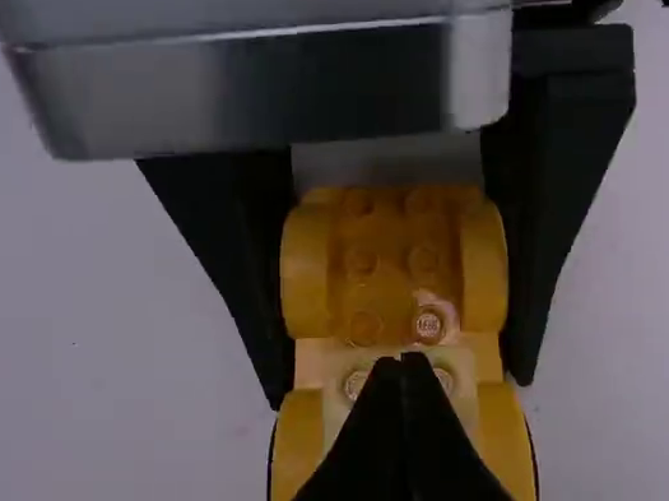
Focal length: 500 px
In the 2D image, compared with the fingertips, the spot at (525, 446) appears lower.
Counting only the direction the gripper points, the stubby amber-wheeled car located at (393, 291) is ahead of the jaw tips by 23 millimetres.
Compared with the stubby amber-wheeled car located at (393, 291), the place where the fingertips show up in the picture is lower.
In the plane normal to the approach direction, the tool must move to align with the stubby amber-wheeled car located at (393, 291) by 2 millimetres left and 5 millimetres up.
